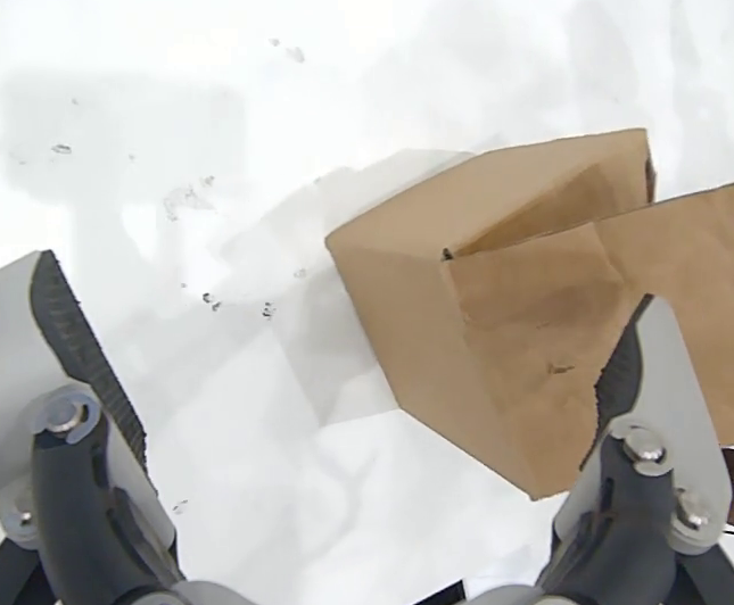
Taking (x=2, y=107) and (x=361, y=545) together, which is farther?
(x=361, y=545)

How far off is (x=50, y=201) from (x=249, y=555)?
0.483 ft

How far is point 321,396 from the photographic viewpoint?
0.214 m

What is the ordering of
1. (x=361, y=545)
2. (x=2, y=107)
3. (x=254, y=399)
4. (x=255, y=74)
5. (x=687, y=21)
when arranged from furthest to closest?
(x=687, y=21) → (x=361, y=545) → (x=254, y=399) → (x=255, y=74) → (x=2, y=107)

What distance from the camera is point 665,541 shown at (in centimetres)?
7.5

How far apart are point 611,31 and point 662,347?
209 millimetres

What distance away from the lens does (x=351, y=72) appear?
197mm

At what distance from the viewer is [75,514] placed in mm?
69

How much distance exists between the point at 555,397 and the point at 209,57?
0.149 m

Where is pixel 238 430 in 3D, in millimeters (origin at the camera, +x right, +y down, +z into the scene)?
(-47, 47, 201)

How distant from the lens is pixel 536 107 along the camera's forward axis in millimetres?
239

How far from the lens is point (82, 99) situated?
0.160 meters

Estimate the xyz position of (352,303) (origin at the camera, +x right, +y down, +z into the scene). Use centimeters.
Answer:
(-0.6, 0.0, 21.3)

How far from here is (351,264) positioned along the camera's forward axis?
0.192 m

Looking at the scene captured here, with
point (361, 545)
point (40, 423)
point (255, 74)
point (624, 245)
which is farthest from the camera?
point (361, 545)

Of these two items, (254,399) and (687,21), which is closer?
(254,399)

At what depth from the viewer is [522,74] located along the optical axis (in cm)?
23.2

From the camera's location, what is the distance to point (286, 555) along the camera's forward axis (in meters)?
0.219

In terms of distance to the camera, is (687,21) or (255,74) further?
(687,21)

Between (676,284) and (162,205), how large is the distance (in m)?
0.150

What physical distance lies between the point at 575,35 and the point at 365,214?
0.134 metres

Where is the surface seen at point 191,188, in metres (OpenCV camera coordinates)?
(-0.058, -0.038, 0.179)

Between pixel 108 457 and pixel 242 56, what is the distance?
144 millimetres
